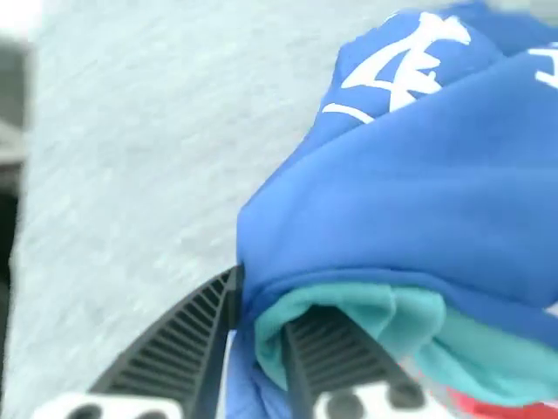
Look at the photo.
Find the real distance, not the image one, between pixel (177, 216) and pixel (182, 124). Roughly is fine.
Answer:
Looks like 8 centimetres.
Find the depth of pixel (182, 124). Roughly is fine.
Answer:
Close to 35 centimetres.
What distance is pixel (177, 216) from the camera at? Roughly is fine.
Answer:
34 centimetres.
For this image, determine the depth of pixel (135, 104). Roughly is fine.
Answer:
Roughly 36 centimetres from the viewpoint.
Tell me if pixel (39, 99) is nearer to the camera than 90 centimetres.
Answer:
Yes.
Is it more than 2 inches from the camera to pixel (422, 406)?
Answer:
Yes.
